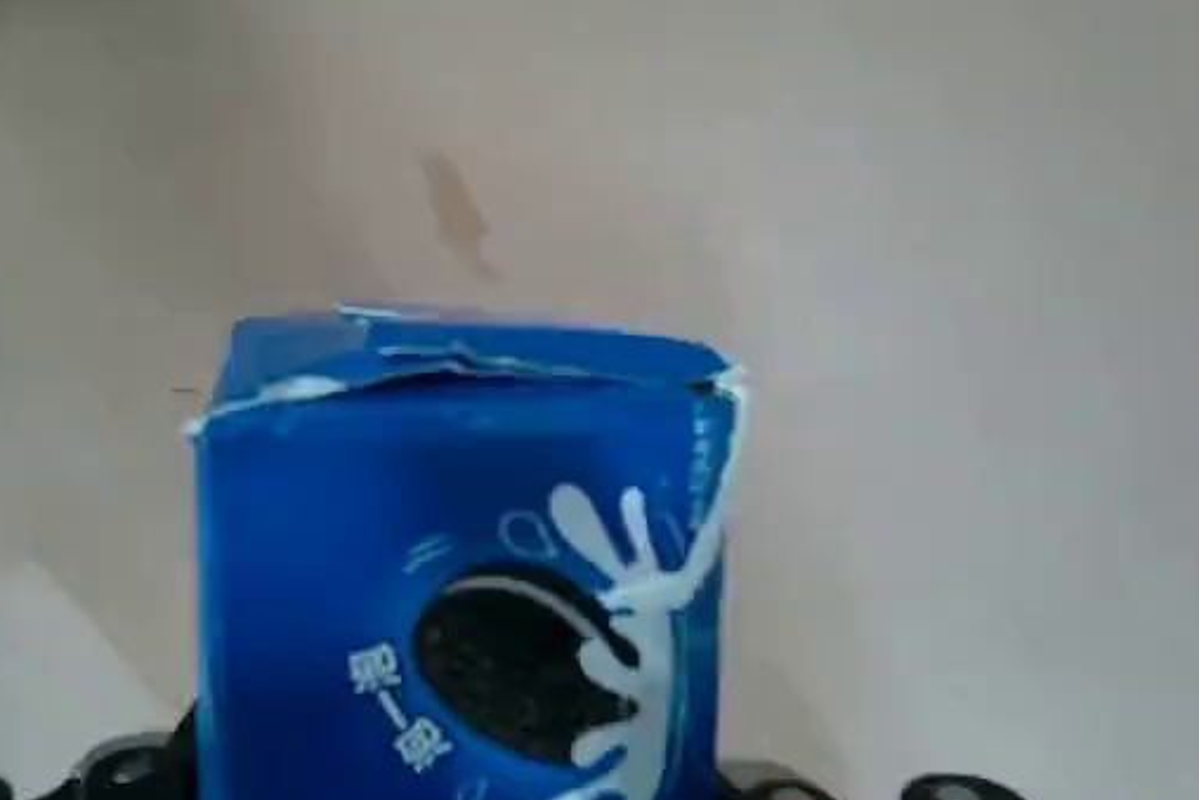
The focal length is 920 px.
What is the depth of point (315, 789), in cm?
8.7
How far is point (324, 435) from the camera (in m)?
0.081
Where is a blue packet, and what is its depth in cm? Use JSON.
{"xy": [463, 515], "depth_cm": 8.4}
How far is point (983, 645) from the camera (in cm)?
61.7
